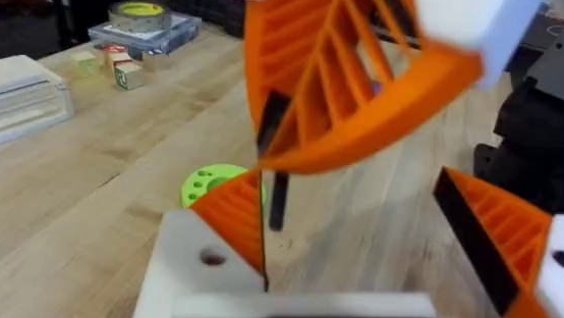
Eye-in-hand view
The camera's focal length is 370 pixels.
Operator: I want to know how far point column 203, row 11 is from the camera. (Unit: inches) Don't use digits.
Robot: thirty-two inches
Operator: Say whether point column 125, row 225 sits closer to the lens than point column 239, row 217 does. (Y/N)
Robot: N
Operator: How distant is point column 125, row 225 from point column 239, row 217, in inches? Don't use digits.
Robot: eleven inches
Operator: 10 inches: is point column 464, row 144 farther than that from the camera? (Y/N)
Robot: Y
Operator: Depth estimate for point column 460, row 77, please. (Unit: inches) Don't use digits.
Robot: four inches
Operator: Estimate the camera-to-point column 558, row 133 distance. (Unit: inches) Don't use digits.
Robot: fifteen inches
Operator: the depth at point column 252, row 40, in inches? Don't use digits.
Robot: six inches
